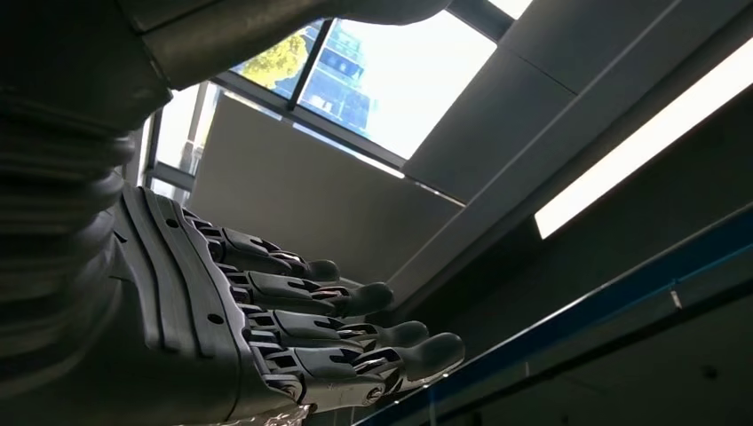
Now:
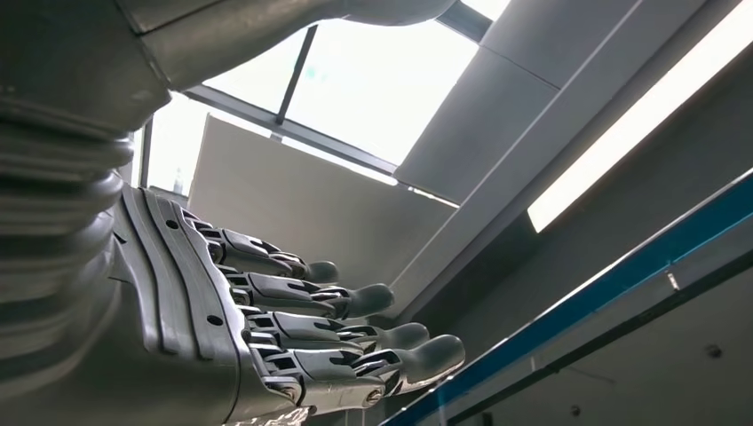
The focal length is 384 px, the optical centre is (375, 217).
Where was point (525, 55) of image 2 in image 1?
[544, 58]
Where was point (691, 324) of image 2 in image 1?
[689, 342]
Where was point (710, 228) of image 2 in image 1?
[720, 250]
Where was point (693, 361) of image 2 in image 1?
[688, 379]
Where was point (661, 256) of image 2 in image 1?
[666, 274]
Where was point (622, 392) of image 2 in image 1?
[614, 404]
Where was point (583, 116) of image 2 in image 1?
[598, 124]
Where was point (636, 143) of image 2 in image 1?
[650, 157]
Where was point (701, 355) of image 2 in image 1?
[697, 375]
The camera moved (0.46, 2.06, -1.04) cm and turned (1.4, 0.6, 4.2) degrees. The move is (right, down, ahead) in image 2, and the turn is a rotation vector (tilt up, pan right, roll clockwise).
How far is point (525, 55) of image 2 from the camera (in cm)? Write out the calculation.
In image 1: (544, 58)
Lens distortion: small
With the camera's turn undone = (544, 58) rotated by (-1.4, -0.6, -4.2) degrees = (526, 58)
Disparity in y = 58 − 55 = 3 px, too small to triangulate
Estimated depth ≈ 263.7 cm
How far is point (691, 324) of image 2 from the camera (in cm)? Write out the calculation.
In image 1: (689, 342)
Lens distortion: small
With the camera's turn undone = (689, 342) rotated by (-1.4, -0.6, -4.2) degrees = (693, 328)
Disparity in y = 328 − 324 = 4 px, too small to triangulate
Estimated depth ≈ 221.6 cm
